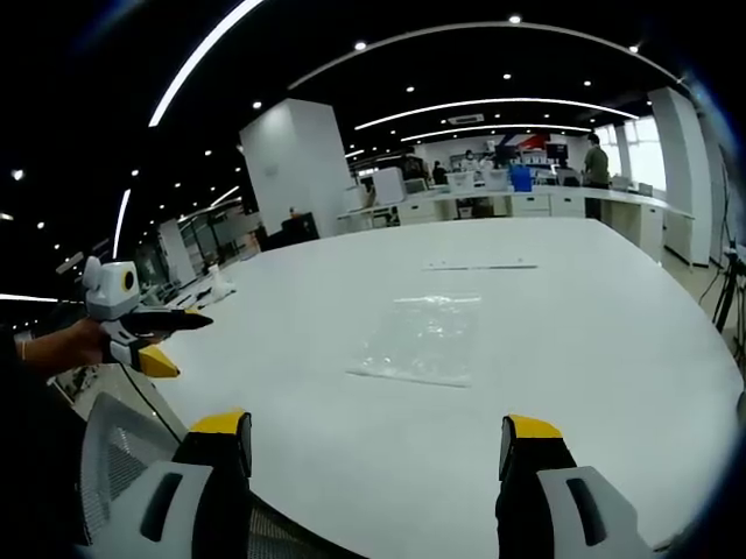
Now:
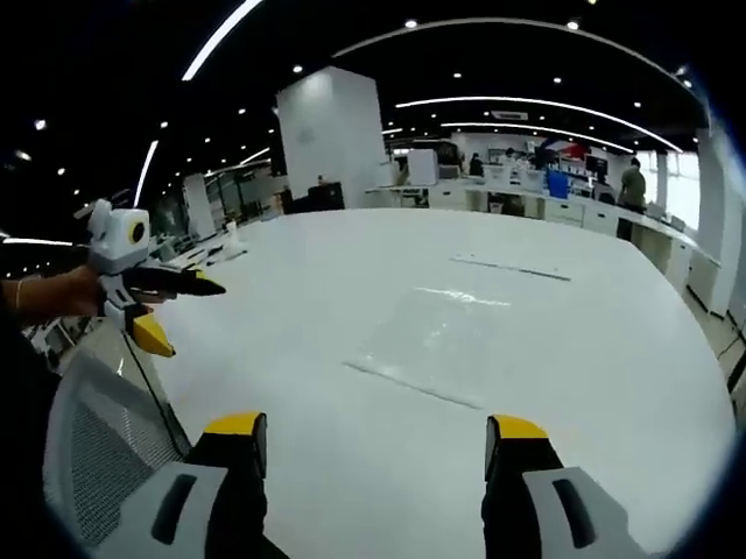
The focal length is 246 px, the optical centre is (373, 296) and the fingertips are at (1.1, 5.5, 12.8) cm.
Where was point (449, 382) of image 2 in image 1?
[441, 373]
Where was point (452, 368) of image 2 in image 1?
[441, 361]
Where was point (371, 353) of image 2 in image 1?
[366, 359]
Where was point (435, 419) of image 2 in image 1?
[434, 404]
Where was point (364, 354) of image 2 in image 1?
[360, 361]
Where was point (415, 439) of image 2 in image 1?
[420, 422]
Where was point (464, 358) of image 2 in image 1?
[450, 350]
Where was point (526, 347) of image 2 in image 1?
[505, 332]
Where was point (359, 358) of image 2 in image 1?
[356, 365]
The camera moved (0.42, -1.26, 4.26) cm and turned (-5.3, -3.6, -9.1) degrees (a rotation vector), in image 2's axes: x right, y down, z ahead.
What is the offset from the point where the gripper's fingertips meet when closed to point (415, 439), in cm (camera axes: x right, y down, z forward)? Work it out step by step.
Match in image 1: (420, 422)
Lens distortion: too large to triangulate
Depth by eye ~ 19.6 cm
Right of the camera ~ 3.8 cm
Down from the camera ~ 13.1 cm
From the fingertips = (right, down, depth) - fingertips = (3.8, 13.1, 19.6) - (1.1, 5.5, 12.8) = (2.7, 7.6, 6.8) cm
Between the fingers? no
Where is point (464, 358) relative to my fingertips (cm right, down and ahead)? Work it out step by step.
Match in image 1: (450, 350)
Lens distortion: small
With the camera's turn undone = (450, 350) rotated by (5.3, 3.6, 9.1) degrees = (458, 340)
Disparity in y = 340 - 358 = -18 px
Pixels from centre = 340 - 296 = 44 px
Depth = (focal length * move down - pixels from centre * move ahead) / disparity = (246 * (-1.26) - 44 * 4.26) / (-18) = (-309.96 - 187.44) / (-18) = -497.4 / (-18) = 27.6 cm
Right of the camera ~ 10.9 cm
Down from the camera ~ 7.4 cm
From the fingertips = (right, down, depth) - fingertips = (10.9, 7.4, 27.6) - (1.1, 5.5, 12.8) = (9.8, 1.9, 14.8) cm
Between the fingers? no
